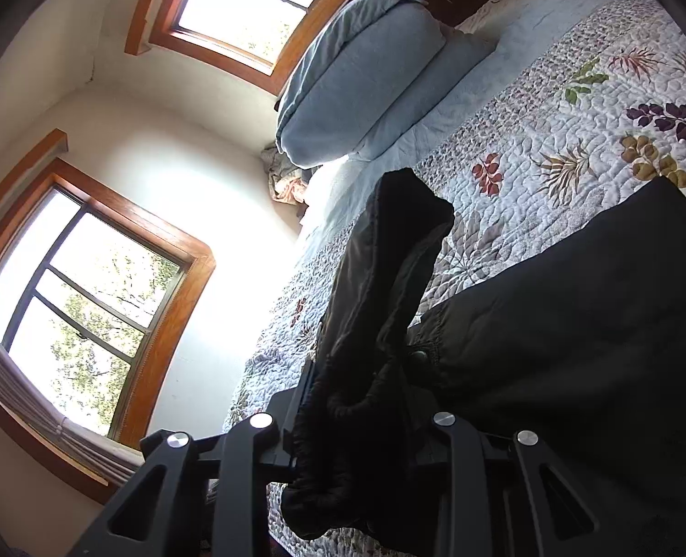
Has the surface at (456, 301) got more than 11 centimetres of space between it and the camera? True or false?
true
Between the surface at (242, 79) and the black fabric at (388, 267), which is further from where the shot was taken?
surface at (242, 79)
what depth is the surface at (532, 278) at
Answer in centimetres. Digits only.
14.8
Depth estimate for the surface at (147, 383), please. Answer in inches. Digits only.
43.8
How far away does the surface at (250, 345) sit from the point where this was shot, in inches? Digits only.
62.0
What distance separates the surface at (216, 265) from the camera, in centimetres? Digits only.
164.7
